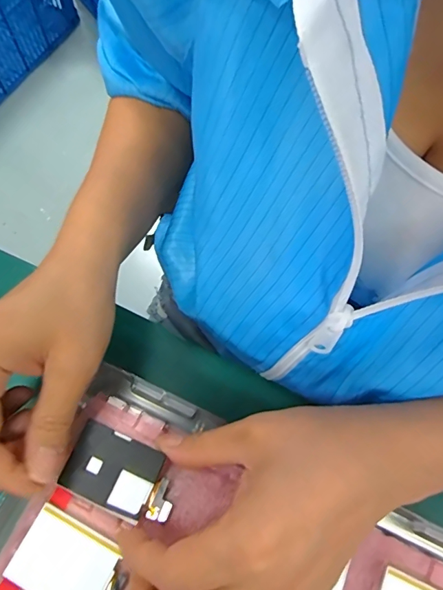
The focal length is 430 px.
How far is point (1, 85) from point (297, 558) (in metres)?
1.403

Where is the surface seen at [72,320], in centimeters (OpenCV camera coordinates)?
(-7.1, 1.2, 20.4)

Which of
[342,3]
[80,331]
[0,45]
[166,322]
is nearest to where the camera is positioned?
[342,3]

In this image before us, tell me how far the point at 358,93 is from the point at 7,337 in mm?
171

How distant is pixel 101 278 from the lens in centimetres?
22.6

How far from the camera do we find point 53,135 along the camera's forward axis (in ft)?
4.303

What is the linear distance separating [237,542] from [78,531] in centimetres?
9.5

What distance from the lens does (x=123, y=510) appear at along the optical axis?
0.209m

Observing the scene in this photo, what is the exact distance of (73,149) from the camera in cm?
135.8

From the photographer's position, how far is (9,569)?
19.8 cm

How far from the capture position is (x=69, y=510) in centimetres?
21.2

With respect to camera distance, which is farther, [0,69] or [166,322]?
[0,69]

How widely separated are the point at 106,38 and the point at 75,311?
21.1 cm

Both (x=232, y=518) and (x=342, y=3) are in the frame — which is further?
(x=232, y=518)

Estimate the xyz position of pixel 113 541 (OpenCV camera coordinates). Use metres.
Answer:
(-0.052, 0.118, 0.204)

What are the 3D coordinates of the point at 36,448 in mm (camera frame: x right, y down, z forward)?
(-87, 72, 201)

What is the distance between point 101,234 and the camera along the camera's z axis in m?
0.239

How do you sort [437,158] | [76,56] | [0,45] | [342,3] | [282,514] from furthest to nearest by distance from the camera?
[76,56] → [0,45] → [437,158] → [282,514] → [342,3]

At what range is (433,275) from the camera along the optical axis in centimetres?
15.9

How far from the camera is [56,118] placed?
1308 mm

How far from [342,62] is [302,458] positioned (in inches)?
5.61

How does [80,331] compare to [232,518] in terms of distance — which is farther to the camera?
[80,331]

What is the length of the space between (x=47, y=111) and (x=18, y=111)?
83mm
